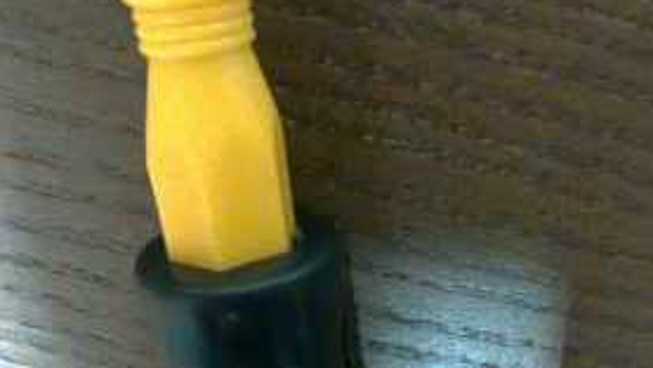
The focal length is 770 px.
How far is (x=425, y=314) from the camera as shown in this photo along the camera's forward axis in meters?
0.082

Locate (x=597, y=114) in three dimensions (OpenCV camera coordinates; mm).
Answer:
(26, -7, 72)

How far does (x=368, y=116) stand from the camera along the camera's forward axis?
0.244ft

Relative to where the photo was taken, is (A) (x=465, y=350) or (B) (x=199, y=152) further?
(A) (x=465, y=350)

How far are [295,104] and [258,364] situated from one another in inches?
0.98

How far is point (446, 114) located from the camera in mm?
74

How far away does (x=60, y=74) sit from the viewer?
7.6 cm

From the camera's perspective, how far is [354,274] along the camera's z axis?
0.265ft

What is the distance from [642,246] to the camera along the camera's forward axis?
0.077 meters

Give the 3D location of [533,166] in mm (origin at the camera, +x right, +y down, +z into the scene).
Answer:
(20, -2, 75)

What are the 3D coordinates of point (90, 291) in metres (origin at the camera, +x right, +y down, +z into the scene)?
(-0.025, 0.012, 0.084)

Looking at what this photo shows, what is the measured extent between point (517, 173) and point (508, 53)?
0.039 feet

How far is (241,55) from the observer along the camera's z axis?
63 mm

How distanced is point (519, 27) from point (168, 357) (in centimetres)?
4.3

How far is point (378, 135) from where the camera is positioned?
2.96 inches

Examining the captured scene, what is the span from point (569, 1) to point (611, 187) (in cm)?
1.9

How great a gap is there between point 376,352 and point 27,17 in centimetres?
4.8

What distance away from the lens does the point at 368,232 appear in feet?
0.258

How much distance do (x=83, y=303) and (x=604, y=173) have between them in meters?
0.057
